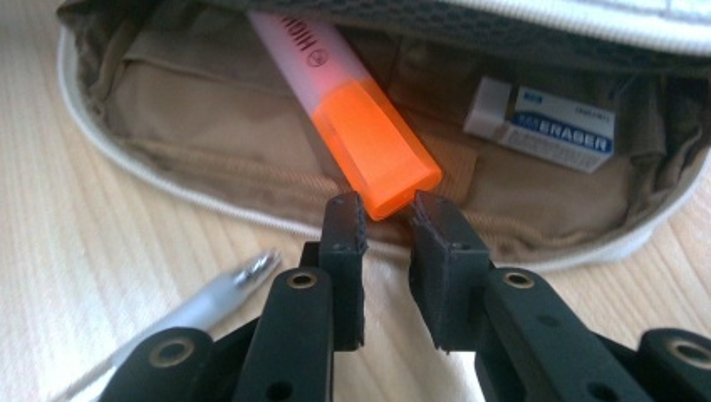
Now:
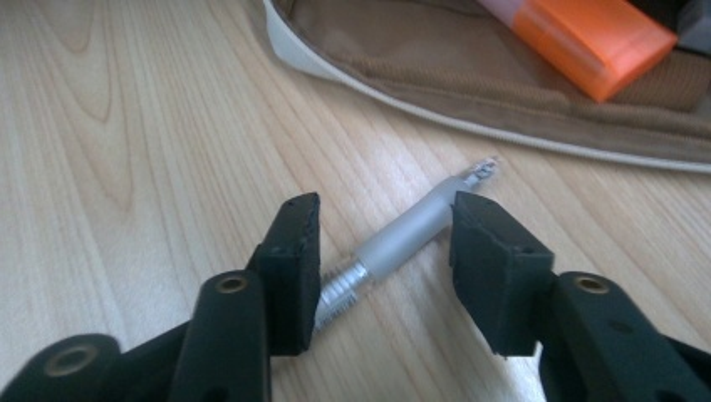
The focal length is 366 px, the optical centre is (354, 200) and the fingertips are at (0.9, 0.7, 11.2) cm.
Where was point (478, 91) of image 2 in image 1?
[267, 180]
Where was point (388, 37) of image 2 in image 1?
[197, 119]
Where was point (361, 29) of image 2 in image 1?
[173, 110]
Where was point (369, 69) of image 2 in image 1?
[169, 156]
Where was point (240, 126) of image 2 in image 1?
[51, 211]
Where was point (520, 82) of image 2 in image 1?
[310, 171]
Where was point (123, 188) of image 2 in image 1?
out of view
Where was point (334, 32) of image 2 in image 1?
[147, 113]
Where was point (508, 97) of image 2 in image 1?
[295, 187]
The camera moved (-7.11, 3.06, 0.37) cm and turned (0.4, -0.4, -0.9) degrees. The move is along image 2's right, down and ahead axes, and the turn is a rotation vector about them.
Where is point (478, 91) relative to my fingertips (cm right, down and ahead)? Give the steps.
Match in image 1: (267, 180)
Lens distortion: small
Without the rotation = (267, 180) rotated by (-0.4, 0.4, 0.9) degrees = (270, 181)
Disparity in x = 270 - 478 = -208 px
Pixels from centre = 270 - 354 = -84 px
Depth = (focal length × move right - pixels from centre × move ahead) / disparity = (366 × (-7.11) - (-84) × 0.37) / (-208) = (-2602.26 - (-31.08)) / (-208) = -2571.18 / (-208) = 12.4 cm
Right of the camera = (x - centre x) × depth / focal length = (478 - 354) × 12.4 / 366 = 4.2 cm
Down from the camera = (y - centre y) × depth / focal length = (91 - 200) × 12.4 / 366 = -3.7 cm
From the fingertips = (right, down, depth) - fingertips = (4.2, -3.7, 12.4) - (0.9, 0.7, 11.2) = (3.3, -4.4, 1.2) cm
Is that point where the fingertips would close? no
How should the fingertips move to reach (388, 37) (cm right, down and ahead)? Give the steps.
Match in image 1: (197, 119)
Lens distortion: small
Without the rotation = (197, 119) rotated by (-0.4, 0.4, 0.9) degrees = (202, 119)
Disparity in x = 202 - 388 = -186 px
Pixels from centre = 202 - 354 = -152 px
Depth = (focal length × move right - pixels from centre × move ahead) / disparity = (366 × (-7.11) - (-152) × 0.37) / (-186) = (-2602.26 - (-56.24)) / (-186) = -2546.02 / (-186) = 13.7 cm
Right of the camera = (x - centre x) × depth / focal length = (388 - 354) × 13.7 / 366 = 1.3 cm
Down from the camera = (y - centre y) × depth / focal length = (37 - 200) × 13.7 / 366 = -6.1 cm
From the fingertips = (right, down, depth) - fingertips = (1.3, -6.1, 13.7) - (0.9, 0.7, 11.2) = (0.4, -6.8, 2.5) cm
Is that point where the fingertips would close? no
